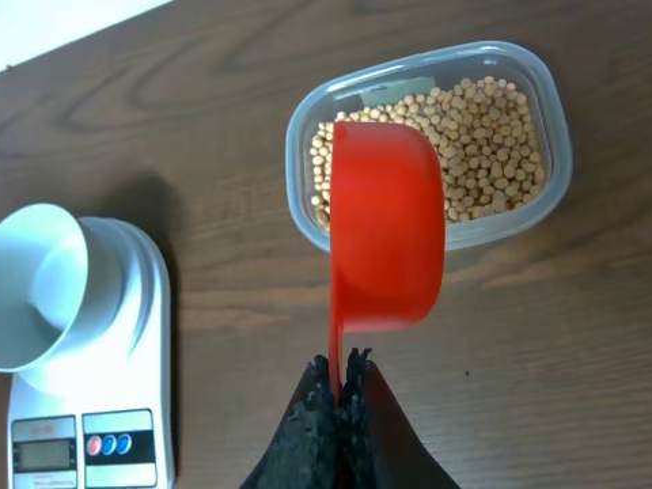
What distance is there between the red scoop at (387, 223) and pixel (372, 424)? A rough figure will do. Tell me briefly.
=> The 3D distance between the red scoop at (387, 223) and pixel (372, 424) comes to 43 mm.
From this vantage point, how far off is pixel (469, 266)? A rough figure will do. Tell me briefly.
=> The camera is separated from pixel (469, 266) by 296 mm.
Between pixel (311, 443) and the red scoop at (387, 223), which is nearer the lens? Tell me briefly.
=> Of the red scoop at (387, 223) and pixel (311, 443), the shallower in depth is pixel (311, 443).
